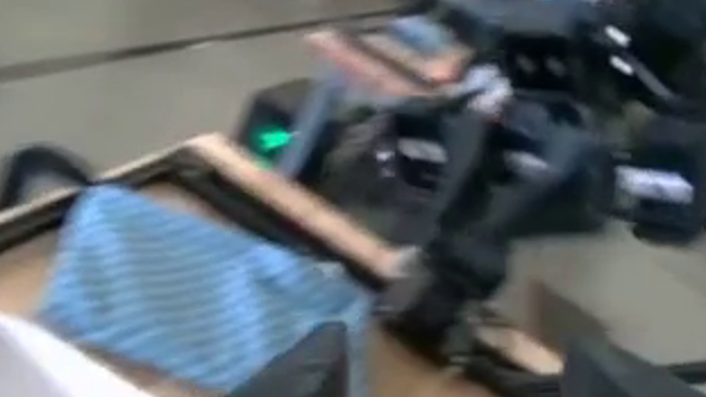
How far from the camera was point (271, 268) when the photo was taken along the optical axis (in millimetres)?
775

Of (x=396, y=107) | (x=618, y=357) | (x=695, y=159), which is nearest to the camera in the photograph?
(x=618, y=357)

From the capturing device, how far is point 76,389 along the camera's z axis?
37.0 centimetres

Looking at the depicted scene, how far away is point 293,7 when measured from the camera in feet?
16.566

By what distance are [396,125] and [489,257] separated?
38.2 cm

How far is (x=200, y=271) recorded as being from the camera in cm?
73.1

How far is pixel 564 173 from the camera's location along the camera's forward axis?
1.228 feet

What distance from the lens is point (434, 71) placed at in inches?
97.50

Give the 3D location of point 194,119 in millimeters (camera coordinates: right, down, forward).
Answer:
(-664, -331, 3180)

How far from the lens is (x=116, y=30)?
3.566m

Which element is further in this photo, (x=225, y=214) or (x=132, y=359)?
(x=225, y=214)

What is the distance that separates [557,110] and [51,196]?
1.787 ft

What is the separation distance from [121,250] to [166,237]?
0.058m

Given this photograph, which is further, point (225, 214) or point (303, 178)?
point (303, 178)

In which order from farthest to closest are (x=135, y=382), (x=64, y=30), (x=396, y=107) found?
(x=64, y=30) → (x=135, y=382) → (x=396, y=107)

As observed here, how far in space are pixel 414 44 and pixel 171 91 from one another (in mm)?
1175

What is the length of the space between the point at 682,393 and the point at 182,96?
11.007 feet

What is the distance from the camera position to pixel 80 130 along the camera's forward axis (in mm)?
2640

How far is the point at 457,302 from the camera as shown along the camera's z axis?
86.1 centimetres

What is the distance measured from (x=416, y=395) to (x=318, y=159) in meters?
1.479

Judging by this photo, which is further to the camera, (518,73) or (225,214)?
(225,214)

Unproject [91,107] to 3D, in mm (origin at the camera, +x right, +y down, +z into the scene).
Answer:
(-965, -334, 2822)

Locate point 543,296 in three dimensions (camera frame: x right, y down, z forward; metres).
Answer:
(0.871, 0.445, 3.285)
